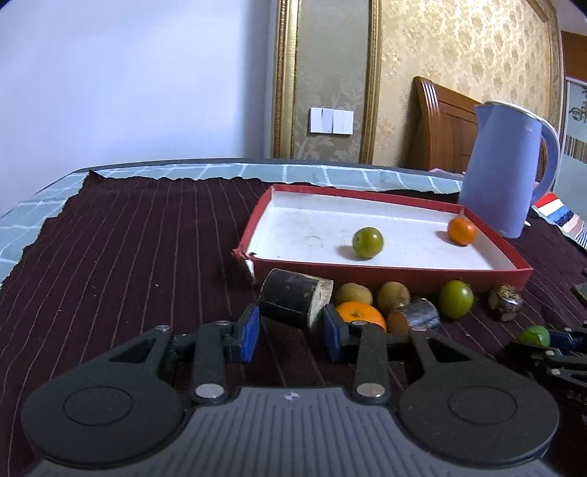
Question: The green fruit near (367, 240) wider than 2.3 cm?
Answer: yes

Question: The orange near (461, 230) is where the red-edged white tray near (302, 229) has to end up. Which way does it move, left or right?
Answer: right

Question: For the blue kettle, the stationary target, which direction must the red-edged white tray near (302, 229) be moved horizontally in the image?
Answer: right

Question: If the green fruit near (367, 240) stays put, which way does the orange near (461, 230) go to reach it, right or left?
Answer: left

